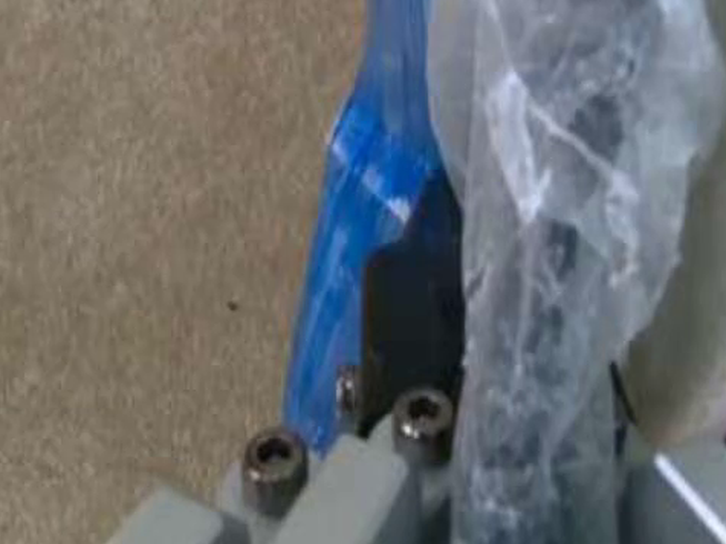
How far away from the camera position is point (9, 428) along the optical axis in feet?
1.15

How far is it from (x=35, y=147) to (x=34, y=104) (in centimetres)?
1.7

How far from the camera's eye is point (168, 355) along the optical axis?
36.0cm

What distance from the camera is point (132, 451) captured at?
0.35 metres

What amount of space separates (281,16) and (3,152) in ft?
0.48

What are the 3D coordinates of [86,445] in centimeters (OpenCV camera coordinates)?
(-12.8, 6.0, 35.1)

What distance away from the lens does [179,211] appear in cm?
37.2

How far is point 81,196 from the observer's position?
370 millimetres

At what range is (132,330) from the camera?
36.1 centimetres

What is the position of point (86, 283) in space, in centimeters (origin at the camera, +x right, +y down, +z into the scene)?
(-13.3, 0.4, 36.3)

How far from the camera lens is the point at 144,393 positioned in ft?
1.17

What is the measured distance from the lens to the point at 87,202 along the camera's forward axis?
14.54 inches

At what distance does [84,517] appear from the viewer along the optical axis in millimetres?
346

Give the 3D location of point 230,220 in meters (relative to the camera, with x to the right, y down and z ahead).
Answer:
(-0.066, -0.019, 0.373)

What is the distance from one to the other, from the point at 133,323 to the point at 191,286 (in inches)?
1.18

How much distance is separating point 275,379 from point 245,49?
13.0cm

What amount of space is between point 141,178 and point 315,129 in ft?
0.29

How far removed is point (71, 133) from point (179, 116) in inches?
2.10
